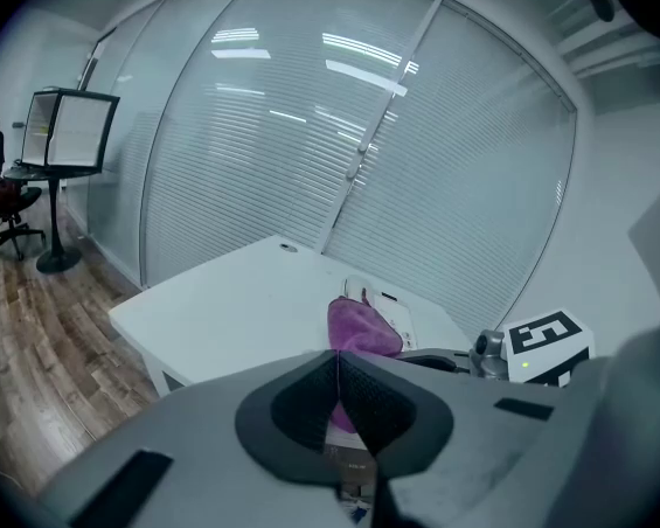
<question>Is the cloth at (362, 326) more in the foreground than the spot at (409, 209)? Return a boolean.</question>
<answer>True</answer>
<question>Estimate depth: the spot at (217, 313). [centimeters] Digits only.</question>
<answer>23.7</answer>
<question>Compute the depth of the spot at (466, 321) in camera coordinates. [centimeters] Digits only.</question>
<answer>75.6</answer>
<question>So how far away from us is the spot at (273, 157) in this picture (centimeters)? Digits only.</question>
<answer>62.6</answer>
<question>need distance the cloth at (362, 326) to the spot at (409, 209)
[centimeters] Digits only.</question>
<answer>61.0</answer>
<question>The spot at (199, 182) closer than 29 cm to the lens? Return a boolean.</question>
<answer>False</answer>
